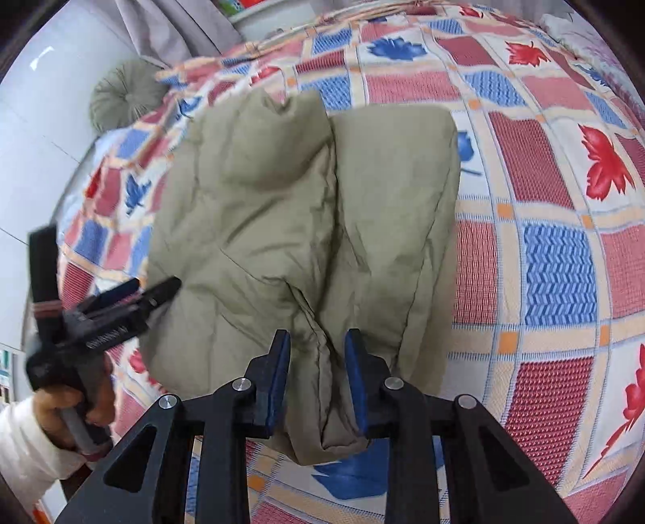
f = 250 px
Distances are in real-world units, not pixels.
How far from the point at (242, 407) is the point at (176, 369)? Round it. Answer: 12 centimeters
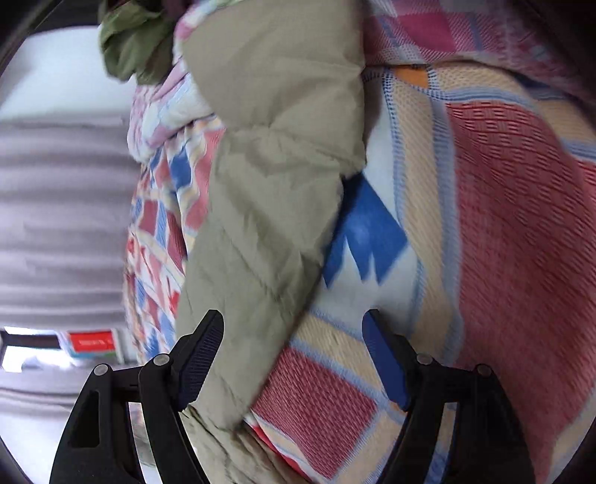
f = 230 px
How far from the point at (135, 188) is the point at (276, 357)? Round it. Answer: 112 centimeters
